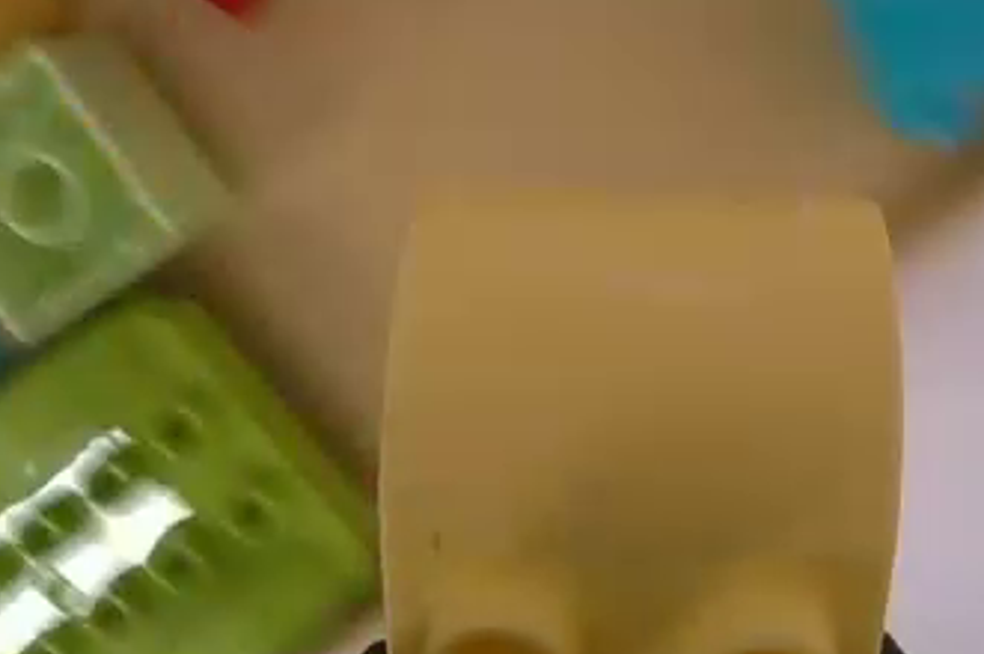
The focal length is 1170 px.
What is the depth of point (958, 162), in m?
0.160
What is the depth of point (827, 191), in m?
0.164
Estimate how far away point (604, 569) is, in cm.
7.7
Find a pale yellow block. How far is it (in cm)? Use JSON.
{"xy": [643, 524], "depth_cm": 7.6}
